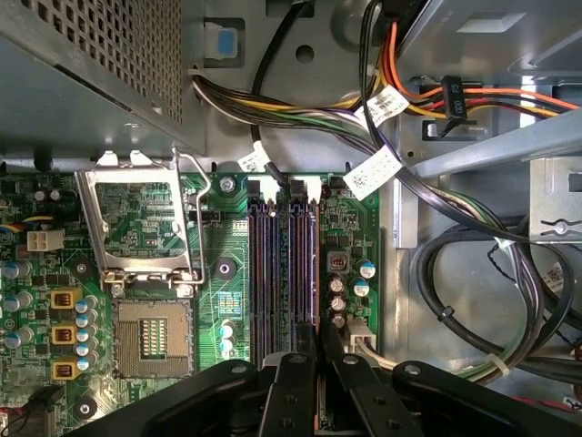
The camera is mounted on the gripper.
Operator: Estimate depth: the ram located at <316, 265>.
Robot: 17.0 centimeters
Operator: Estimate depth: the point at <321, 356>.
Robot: 13.5 centimeters
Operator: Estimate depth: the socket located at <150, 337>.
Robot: 18.8 centimeters
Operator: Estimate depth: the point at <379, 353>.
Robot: 19.7 centimeters
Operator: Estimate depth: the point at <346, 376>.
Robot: 10.6 centimeters
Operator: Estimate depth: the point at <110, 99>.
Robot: 9.2 centimeters
